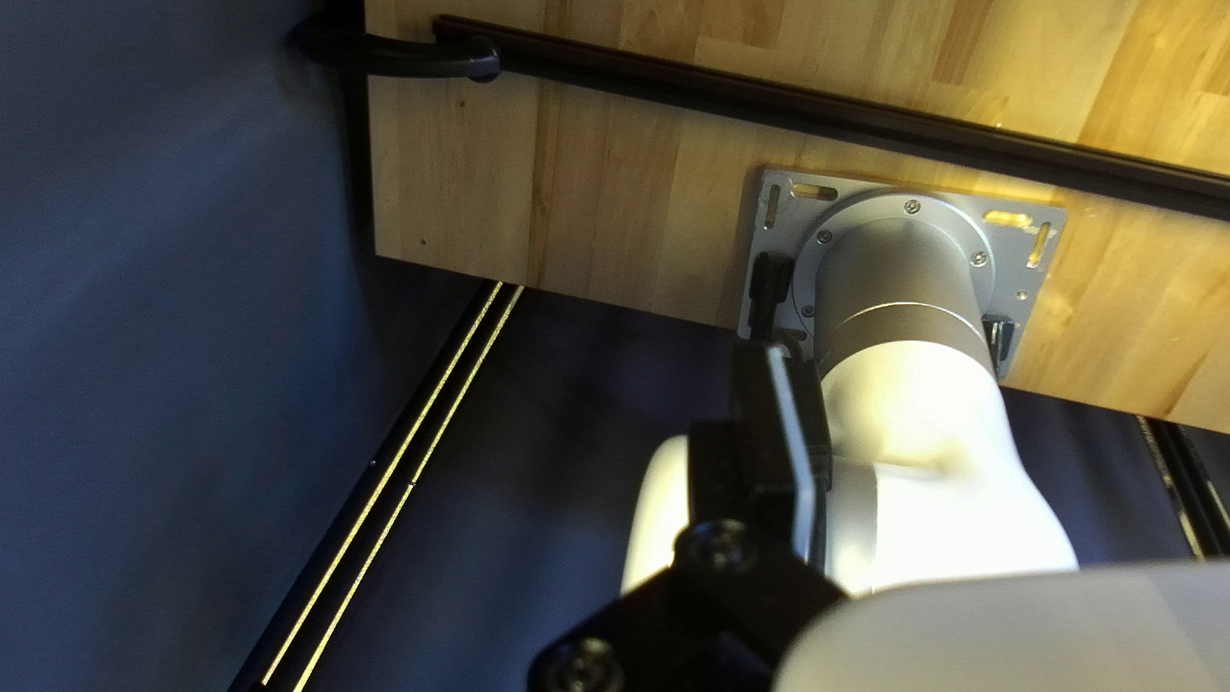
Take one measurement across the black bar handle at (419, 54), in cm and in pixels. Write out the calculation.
Physical span ~ 12.0 cm
Opposite edges: (290, 36), (502, 66)
Apparent span = sqrt((502 - 290)**2 + (66 - 36)**2) = 214 px
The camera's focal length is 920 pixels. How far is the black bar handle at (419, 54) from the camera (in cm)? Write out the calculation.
Depth = focal length * physical span / apparent span = 920 * 12.0 / 214 = 51.6 cm
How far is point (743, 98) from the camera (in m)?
0.527
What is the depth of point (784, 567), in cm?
10.1
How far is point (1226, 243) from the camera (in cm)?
54.6
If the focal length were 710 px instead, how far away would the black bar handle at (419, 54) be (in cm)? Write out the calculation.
Depth = focal length * physical span / apparent span = 710 * 12.0 / 214 = 39.8 cm
